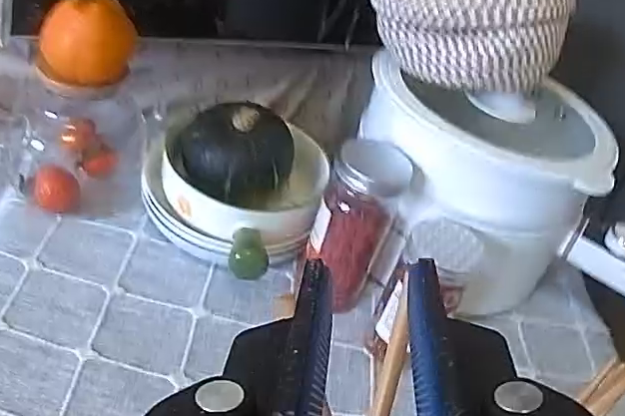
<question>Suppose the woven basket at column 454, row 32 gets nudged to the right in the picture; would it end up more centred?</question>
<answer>No</answer>
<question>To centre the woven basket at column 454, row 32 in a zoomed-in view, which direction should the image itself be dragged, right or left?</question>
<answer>Left</answer>
